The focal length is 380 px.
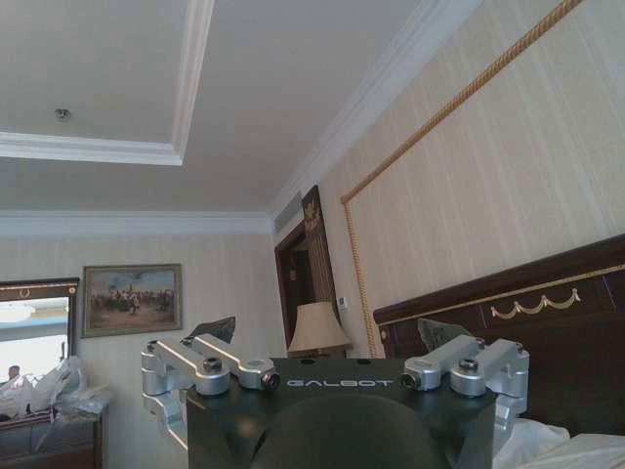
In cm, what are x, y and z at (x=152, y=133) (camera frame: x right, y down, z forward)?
(-109.3, -73.1, 269.1)

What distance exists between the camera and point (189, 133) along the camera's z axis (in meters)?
2.546

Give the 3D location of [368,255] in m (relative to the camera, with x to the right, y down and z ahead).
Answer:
(0.378, 0.116, 2.384)

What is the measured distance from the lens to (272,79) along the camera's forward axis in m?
2.186

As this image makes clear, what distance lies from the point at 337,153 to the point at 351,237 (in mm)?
632

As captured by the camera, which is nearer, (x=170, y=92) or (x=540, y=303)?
(x=540, y=303)

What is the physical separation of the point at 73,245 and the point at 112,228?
0.350 metres

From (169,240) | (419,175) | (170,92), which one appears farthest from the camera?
(169,240)

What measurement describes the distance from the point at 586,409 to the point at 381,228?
4.284ft

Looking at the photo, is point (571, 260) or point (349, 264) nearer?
point (571, 260)

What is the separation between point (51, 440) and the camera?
2474mm

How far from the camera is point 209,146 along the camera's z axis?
273.4cm

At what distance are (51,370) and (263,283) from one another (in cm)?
188.2

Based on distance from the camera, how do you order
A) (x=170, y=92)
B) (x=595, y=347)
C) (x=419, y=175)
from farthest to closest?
(x=170, y=92)
(x=419, y=175)
(x=595, y=347)

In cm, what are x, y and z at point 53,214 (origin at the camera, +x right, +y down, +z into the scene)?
(-223.0, -19.6, 332.7)

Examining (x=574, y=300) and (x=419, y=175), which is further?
(x=419, y=175)

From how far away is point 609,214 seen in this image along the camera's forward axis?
114.3cm

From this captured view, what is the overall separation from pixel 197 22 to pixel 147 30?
0.272 meters

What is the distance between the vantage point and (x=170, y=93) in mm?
2321

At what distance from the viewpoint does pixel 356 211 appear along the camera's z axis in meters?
2.519

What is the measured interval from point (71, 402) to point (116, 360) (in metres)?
0.609

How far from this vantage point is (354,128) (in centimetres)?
250.6

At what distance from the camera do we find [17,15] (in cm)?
170.4
